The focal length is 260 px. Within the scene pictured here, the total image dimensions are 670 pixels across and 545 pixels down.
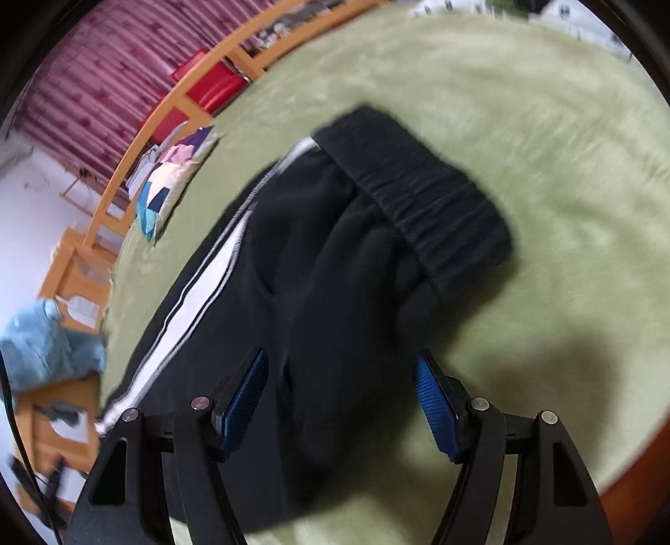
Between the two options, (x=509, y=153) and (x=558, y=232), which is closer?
(x=558, y=232)

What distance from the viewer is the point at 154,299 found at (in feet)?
1.329

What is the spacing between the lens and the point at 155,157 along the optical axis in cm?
141.9

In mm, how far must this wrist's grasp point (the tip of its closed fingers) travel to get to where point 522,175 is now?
166

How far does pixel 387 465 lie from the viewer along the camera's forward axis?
11.6 centimetres

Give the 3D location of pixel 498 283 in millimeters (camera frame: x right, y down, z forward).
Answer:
(86, -1, 122)

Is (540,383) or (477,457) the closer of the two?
(477,457)

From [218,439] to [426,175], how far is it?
141 millimetres

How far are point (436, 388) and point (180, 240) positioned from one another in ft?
1.651

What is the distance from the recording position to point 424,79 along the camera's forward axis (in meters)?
0.229

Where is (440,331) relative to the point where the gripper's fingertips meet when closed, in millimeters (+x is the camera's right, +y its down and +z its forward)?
(53, -12, 3)

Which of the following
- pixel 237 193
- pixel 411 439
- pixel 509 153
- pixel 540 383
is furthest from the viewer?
pixel 237 193

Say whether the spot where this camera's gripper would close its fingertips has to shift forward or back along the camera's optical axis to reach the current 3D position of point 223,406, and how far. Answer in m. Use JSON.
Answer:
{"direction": "back", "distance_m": 0.058}

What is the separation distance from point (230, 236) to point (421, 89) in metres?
0.264

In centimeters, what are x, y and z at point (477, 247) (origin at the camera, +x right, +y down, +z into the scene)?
(6.1, -1.7, 10.3)

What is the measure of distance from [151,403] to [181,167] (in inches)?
22.72

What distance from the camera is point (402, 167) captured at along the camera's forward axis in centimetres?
12.3

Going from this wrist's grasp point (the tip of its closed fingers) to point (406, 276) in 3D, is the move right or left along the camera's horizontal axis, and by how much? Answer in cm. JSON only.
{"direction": "right", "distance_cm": 3.0}

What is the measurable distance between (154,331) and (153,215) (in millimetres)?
413

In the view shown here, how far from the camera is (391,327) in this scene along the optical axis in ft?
0.382

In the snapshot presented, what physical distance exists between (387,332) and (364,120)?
5.24 inches

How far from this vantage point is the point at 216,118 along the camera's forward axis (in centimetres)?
76.1

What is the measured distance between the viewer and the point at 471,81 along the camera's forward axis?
188 millimetres

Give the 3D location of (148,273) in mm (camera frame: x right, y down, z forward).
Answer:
(-459, -29, 498)

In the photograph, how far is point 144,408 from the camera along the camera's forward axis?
27.4 centimetres

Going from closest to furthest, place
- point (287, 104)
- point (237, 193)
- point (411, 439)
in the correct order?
1. point (411, 439)
2. point (237, 193)
3. point (287, 104)

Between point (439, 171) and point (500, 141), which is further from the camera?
point (500, 141)
